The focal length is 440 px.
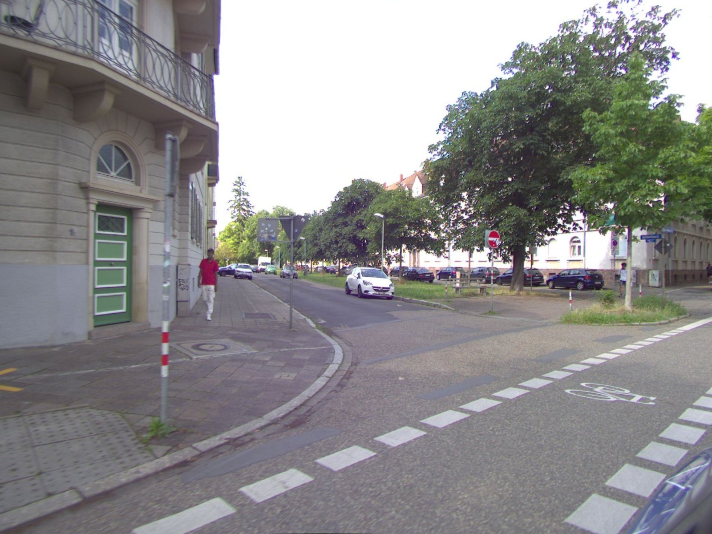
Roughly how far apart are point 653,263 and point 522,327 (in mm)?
24491

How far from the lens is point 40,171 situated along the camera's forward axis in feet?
22.7

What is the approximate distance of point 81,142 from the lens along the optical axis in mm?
7537

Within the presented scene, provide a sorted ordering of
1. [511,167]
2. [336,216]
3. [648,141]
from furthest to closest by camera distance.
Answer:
[336,216] → [511,167] → [648,141]

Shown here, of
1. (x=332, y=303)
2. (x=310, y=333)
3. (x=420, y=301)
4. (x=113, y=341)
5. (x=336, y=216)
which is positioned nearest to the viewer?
(x=113, y=341)

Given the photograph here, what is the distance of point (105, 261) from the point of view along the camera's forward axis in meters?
8.38

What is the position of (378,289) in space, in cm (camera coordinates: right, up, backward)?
(105, -99, -2090)

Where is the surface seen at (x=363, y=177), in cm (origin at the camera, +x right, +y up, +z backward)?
(64, 801, -4106)

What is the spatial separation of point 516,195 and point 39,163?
20229 millimetres

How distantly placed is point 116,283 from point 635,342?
34.0ft

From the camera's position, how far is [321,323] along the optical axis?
39.7ft

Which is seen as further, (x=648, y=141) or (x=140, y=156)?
(x=648, y=141)

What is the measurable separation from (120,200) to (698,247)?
46140mm

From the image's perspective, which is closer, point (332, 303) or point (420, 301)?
point (332, 303)

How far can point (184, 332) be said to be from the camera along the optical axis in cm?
876

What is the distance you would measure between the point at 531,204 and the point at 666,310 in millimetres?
8293

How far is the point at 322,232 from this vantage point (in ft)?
136

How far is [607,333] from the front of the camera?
10.4 m

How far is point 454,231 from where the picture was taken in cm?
2811

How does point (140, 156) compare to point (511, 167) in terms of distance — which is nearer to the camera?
point (140, 156)

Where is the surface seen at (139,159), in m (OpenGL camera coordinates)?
(-4.53, 2.17, -8.95)

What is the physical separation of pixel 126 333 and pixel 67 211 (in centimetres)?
244

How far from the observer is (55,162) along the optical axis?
7069 millimetres
